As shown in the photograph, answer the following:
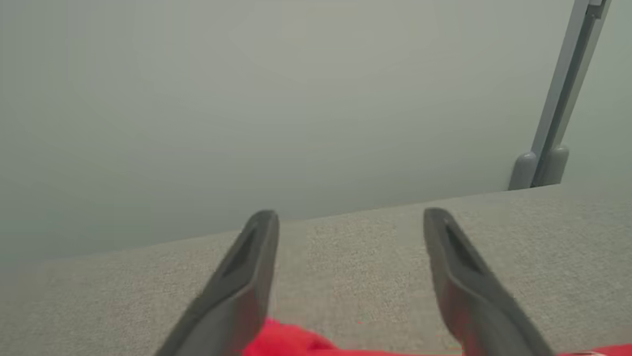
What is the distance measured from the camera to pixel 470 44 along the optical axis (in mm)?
557

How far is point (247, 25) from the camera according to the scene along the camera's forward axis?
0.506 meters

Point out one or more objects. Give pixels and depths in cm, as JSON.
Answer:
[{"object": "pale wall", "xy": [245, 45], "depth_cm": 51.8}]

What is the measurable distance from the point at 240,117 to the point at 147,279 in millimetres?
308

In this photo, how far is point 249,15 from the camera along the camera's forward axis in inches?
19.68

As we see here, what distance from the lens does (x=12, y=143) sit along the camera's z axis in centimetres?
54.2

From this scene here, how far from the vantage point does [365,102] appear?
0.581 meters

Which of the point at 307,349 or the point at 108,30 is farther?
the point at 108,30

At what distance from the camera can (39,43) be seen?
1.591ft

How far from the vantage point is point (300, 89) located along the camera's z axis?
0.557 meters

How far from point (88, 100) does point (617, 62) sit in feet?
2.604

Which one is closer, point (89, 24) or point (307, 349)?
point (307, 349)

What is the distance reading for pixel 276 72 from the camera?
0.541 metres

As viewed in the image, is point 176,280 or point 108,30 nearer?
point 176,280

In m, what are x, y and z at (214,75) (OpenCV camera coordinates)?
(-0.129, -0.131, 0.532)

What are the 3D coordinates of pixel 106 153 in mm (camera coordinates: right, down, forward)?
(-281, -32, 568)

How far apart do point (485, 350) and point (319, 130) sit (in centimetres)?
53.6

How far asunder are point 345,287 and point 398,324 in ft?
0.155
